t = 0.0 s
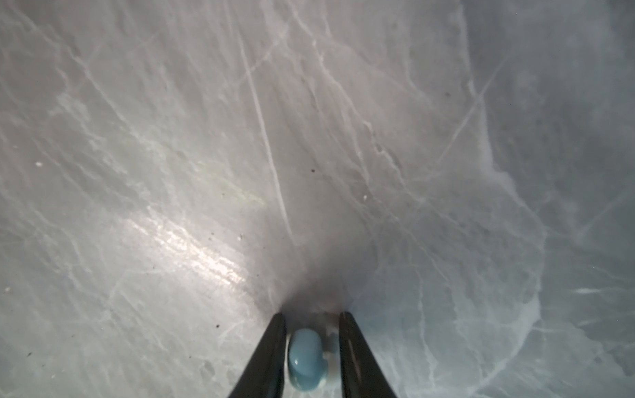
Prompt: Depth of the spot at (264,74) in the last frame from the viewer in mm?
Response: about 74 mm

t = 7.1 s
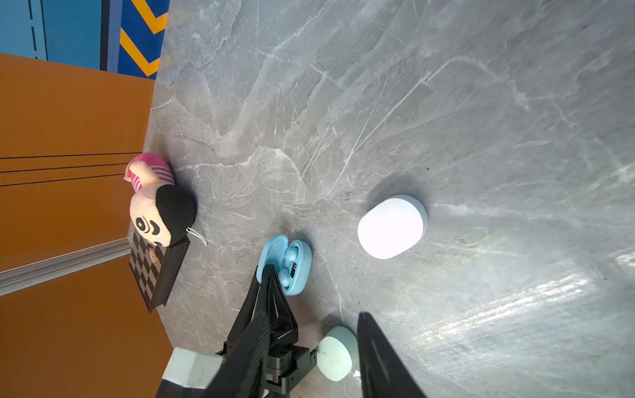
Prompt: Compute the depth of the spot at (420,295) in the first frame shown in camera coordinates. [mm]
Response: about 99 mm

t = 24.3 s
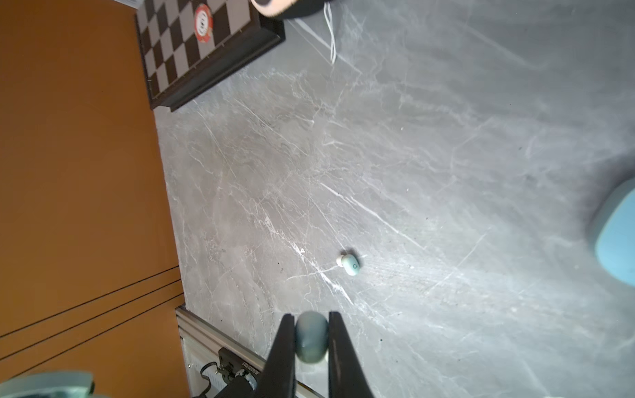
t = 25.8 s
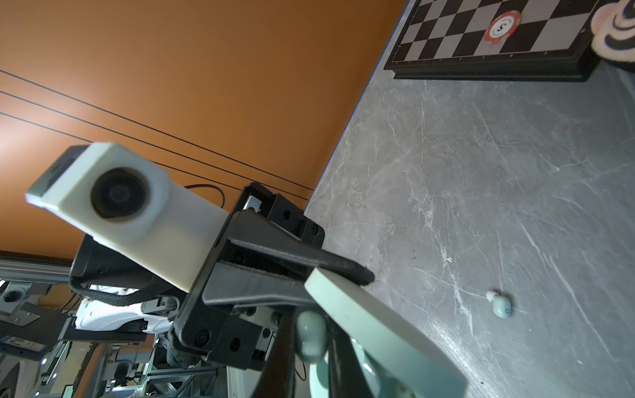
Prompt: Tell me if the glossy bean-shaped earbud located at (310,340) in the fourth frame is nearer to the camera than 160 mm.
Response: yes

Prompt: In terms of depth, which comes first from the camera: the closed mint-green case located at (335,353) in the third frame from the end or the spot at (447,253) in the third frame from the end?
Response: the spot at (447,253) in the third frame from the end

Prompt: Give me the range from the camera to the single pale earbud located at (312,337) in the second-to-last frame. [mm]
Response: about 84 mm

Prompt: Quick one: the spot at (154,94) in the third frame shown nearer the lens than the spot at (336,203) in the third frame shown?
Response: no

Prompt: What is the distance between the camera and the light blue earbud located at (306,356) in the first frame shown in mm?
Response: about 91 mm

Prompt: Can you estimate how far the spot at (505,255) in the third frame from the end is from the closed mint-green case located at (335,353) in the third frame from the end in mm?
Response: about 184 mm

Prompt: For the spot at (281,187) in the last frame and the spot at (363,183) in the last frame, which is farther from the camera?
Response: the spot at (281,187) in the last frame

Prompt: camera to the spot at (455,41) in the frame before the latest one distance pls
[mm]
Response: about 176 mm

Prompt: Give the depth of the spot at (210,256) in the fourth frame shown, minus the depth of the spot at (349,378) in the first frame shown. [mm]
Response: 61 mm

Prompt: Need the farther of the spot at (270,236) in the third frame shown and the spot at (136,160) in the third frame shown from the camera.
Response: the spot at (136,160) in the third frame shown

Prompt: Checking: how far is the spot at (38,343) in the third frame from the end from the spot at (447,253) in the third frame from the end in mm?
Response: about 970 mm

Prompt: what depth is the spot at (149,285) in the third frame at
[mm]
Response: about 556 mm

